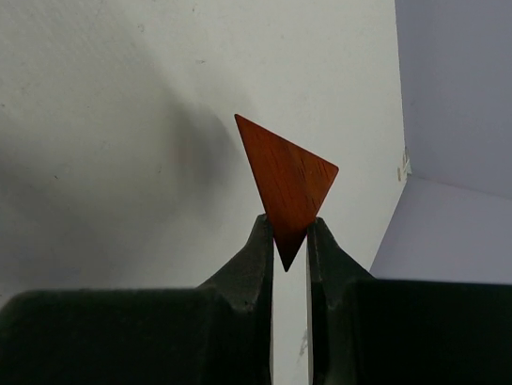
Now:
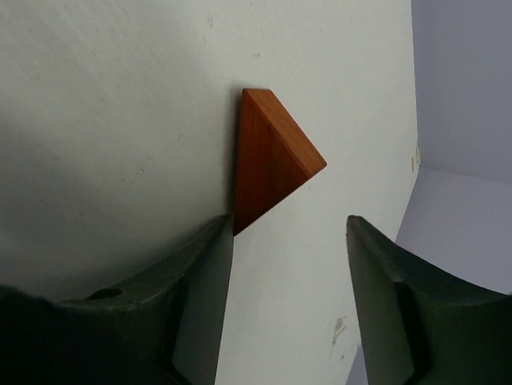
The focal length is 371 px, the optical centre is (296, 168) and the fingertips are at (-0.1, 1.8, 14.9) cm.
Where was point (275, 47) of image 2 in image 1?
[224, 54]
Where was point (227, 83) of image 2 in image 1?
[165, 89]
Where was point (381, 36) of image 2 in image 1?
[358, 43]
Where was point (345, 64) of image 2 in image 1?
[313, 71]
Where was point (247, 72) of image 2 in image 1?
[190, 78]
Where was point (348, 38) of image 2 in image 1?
[316, 45]
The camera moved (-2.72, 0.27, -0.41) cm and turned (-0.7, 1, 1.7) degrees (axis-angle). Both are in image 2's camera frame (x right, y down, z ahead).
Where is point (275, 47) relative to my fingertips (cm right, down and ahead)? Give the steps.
Match in image 1: (224, 54)
Lens distortion: small
Corrected for the turn = (224, 54) rotated by (0.7, -1, -1.7) degrees = (214, 51)
Disparity in x = 214 - 275 = -61 px
Pixels from centre = 214 - 296 = -82 px
Depth = (focal length * move right - pixels from centre * move ahead) / disparity = (371 * (-2.72) - (-82) * (-0.41)) / (-61) = (-1009.12 - 33.62) / (-61) = -1042.74 / (-61) = 17.1 cm
Right of the camera = (x - centre x) * depth / focal length = (275 - 296) * 17.1 / 371 = -1.0 cm
Down from the camera = (y - centre y) * depth / focal length = (47 - 168) * 17.1 / 371 = -5.6 cm
Offset = (right, down, depth) - fingertips = (-1.0, -5.6, 17.1) - (-0.1, 1.8, 14.9) = (-0.9, -7.4, 2.2) cm
Between the fingers? no
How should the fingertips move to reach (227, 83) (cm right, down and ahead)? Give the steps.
Match in image 1: (165, 89)
Lens distortion: small
Corrected for the turn = (165, 89) rotated by (0.7, -1, -1.7) degrees = (155, 88)
Disparity in x = 155 - 227 = -72 px
Pixels from centre = 155 - 296 = -141 px
Depth = (focal length * move right - pixels from centre * move ahead) / disparity = (371 * (-2.72) - (-141) * (-0.41)) / (-72) = (-1009.12 - 57.81) / (-72) = -1066.93 / (-72) = 14.8 cm
Right of the camera = (x - centre x) * depth / focal length = (227 - 296) * 14.8 / 371 = -2.8 cm
Down from the camera = (y - centre y) * depth / focal length = (83 - 168) * 14.8 / 371 = -3.4 cm
Offset = (right, down, depth) - fingertips = (-2.8, -3.4, 14.8) - (-0.1, 1.8, 14.9) = (-2.7, -5.2, -0.1) cm
Between the fingers? no
